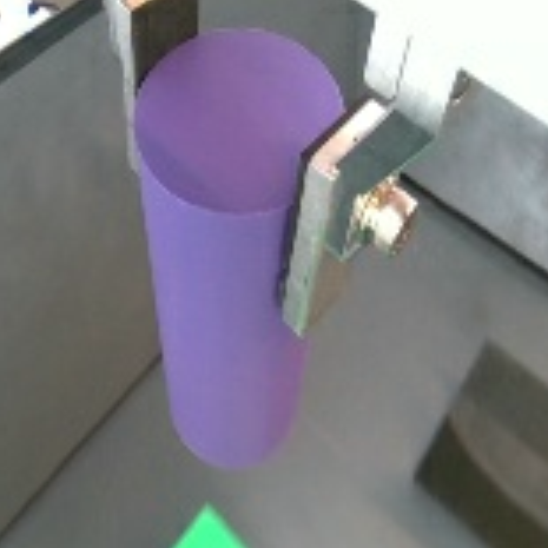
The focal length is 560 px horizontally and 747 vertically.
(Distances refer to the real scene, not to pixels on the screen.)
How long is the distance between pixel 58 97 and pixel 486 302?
40.9 centimetres

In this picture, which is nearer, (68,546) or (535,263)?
(68,546)

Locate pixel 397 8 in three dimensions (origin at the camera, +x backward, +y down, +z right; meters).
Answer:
(-0.078, -0.026, 0.016)

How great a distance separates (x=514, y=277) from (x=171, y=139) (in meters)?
0.51

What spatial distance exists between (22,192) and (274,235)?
1.084 feet

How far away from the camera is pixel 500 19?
0.07m

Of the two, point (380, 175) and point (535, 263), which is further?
point (535, 263)

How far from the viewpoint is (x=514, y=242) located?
1.911 feet

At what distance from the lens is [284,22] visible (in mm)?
586

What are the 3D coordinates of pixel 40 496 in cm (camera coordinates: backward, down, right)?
(-40.4, 13.0, -18.1)

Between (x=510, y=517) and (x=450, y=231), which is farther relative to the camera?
(x=450, y=231)

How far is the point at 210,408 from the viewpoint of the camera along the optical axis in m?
0.18

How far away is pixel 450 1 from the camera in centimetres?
7.3

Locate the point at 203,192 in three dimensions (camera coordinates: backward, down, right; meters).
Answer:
(-0.125, -0.014, -0.016)

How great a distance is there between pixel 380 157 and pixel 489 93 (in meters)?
0.54

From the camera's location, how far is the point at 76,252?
42.6cm

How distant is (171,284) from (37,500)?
0.33 metres

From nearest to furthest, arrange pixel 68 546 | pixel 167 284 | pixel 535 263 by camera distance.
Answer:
pixel 167 284 → pixel 68 546 → pixel 535 263

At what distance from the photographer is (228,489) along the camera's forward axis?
427 millimetres

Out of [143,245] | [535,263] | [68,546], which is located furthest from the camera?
[535,263]

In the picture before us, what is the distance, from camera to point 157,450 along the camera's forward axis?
0.44 meters

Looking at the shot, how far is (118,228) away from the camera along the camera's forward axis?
0.45m

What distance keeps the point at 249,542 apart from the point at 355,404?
13.1 centimetres
